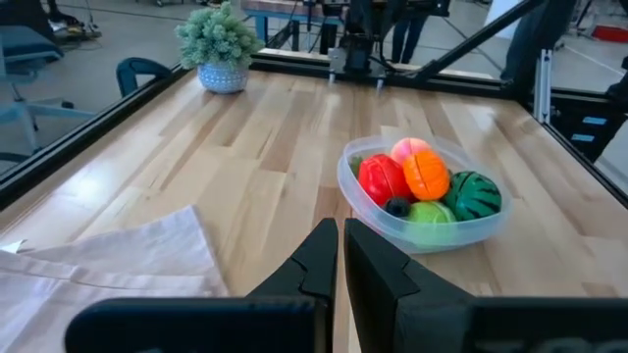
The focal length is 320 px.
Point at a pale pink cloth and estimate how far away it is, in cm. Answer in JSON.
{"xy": [151, 260], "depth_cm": 28.3}
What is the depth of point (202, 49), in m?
0.544
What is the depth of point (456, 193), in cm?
31.9
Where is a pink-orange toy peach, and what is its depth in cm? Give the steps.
Location: (408, 146)
Opposite edges: (391, 157), (423, 140)
Apparent size = √((423 - 391)² + (157 - 140)²) = 36 px
True size ≈ 4.2 cm
Depth = focal length × true size / apparent size = 320 × 4.2 / 36 = 37.3 cm
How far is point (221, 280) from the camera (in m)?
0.271
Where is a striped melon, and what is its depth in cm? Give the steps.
Location: (474, 196)
Opposite edges: (444, 196), (500, 196)
Apparent size = 500 - 444 = 56 px
True size ≈ 5.3 cm
Depth = focal length × true size / apparent size = 320 × 5.3 / 56 = 30.3 cm
